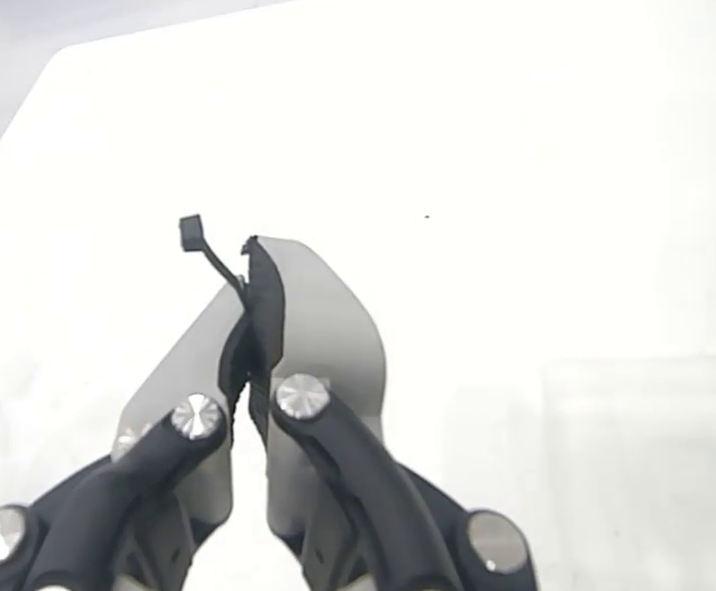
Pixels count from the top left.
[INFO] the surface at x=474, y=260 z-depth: 310 millimetres
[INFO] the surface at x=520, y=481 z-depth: 260 millimetres
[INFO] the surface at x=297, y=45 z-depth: 438 millimetres
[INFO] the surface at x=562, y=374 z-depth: 272 millimetres
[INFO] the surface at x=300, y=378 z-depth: 88 millimetres
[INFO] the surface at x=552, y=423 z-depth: 265 millimetres
